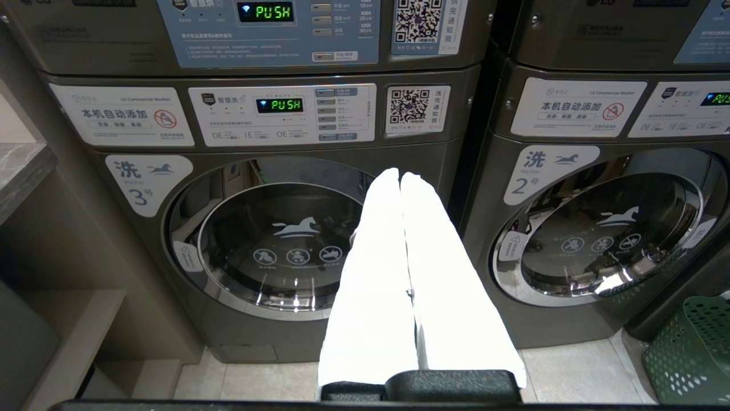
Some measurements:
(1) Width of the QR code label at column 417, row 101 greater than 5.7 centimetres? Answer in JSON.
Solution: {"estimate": true}
